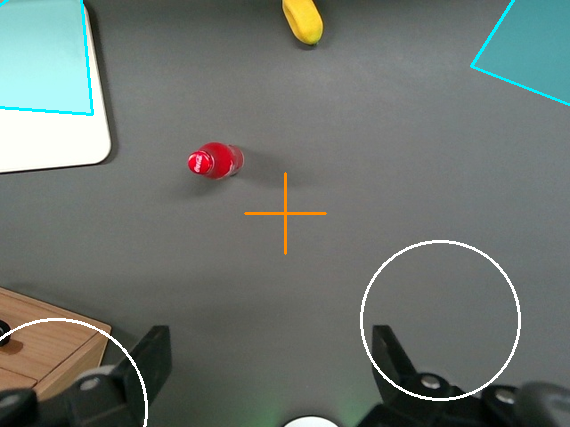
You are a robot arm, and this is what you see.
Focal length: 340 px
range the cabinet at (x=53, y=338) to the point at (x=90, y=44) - 49.2 centimeters.
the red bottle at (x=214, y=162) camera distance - 45.1 centimeters.
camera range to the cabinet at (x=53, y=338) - 56.4 centimeters.
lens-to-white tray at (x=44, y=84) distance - 57.3 centimeters.
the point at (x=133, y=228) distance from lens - 61.2 centimeters.
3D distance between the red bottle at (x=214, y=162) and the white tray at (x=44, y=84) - 36.9 centimeters.
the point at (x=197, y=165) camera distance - 42.4 centimeters.
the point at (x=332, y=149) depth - 59.6 centimeters.
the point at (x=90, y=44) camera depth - 56.5 centimeters.
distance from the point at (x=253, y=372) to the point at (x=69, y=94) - 59.7 centimeters.
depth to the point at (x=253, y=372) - 65.8 centimeters.
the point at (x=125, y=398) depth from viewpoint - 10.7 centimeters.
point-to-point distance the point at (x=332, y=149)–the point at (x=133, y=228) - 38.1 centimeters.
